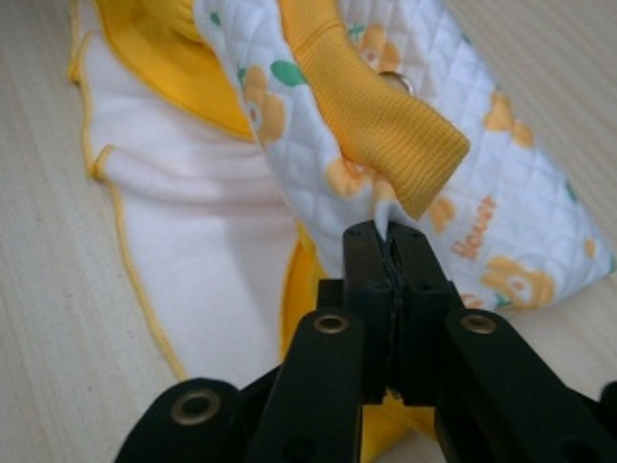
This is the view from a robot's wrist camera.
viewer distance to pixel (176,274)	16.4 cm
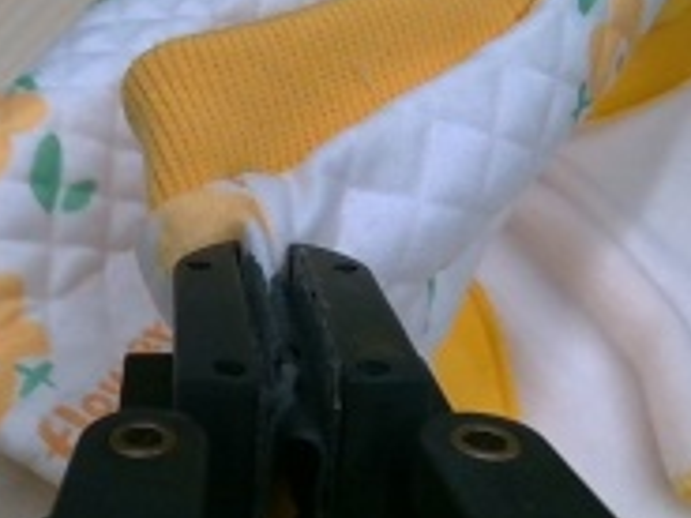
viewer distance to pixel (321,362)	8.6 cm
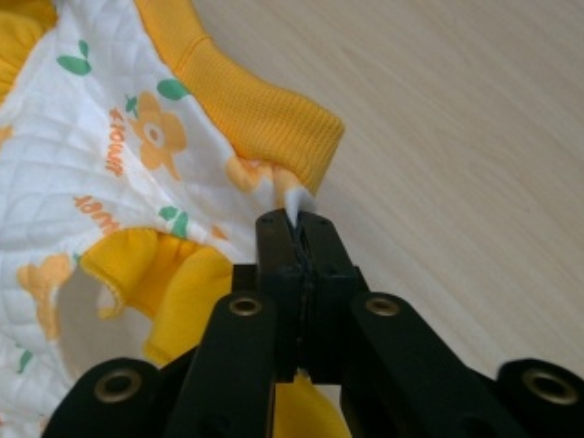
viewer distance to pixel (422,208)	20.4 cm
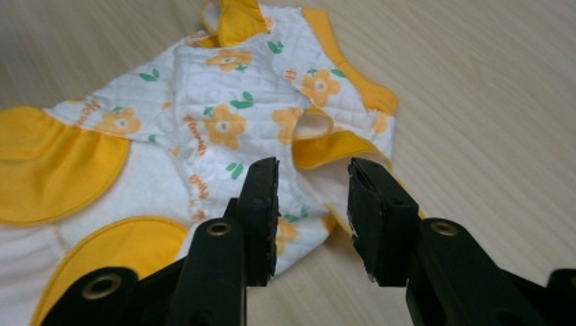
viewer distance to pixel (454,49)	25.6 cm
